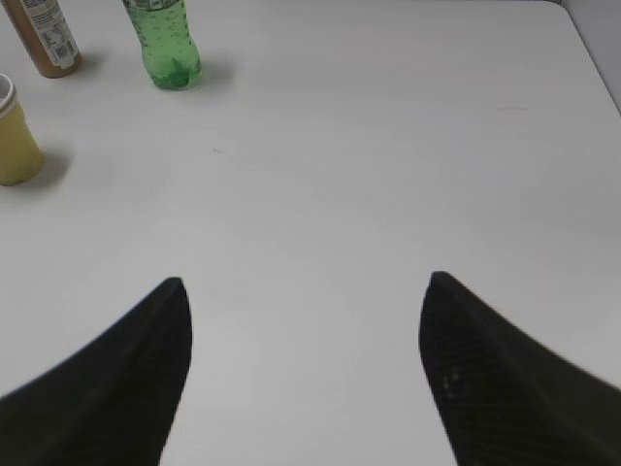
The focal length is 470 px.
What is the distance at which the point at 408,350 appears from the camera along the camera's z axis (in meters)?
0.339

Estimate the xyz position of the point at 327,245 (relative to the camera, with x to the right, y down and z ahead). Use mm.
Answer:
(12, 25, 397)

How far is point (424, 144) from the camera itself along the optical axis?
46.6 cm

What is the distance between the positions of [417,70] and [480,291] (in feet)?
0.921

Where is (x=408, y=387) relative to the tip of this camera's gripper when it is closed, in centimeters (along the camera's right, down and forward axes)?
(6.6, 9.1, 20.2)

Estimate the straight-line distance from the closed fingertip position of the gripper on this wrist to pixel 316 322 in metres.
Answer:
0.239

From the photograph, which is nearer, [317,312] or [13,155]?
[317,312]

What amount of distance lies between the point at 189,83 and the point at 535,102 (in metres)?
0.371

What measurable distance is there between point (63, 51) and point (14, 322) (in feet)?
1.059

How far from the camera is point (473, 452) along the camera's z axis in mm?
92

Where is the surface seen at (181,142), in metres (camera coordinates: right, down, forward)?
(-0.131, -0.073, 0.479)

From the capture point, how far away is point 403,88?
519 millimetres

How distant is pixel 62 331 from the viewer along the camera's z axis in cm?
35.7

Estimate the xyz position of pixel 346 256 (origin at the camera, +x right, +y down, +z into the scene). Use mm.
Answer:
(28, 34, 389)

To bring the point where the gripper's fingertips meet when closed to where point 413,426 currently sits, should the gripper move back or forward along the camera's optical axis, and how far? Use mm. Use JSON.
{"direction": "forward", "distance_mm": 188}

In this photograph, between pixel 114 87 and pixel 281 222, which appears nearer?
pixel 281 222

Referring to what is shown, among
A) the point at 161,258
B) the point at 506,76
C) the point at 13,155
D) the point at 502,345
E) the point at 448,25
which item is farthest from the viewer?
the point at 448,25

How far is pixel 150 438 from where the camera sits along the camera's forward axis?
0.303 feet

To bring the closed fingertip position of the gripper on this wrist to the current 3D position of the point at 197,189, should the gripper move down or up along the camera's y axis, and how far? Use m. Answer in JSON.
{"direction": "up", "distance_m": 0.049}

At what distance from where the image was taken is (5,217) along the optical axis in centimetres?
42.7

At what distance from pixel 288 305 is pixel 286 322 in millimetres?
14

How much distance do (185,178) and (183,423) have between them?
220mm

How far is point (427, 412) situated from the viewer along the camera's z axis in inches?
12.36

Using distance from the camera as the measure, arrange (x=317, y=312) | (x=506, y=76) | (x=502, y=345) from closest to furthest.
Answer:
(x=502, y=345) < (x=317, y=312) < (x=506, y=76)

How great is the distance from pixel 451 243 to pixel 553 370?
0.323 m

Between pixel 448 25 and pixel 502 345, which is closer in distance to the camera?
pixel 502 345

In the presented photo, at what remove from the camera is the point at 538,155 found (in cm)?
45.1
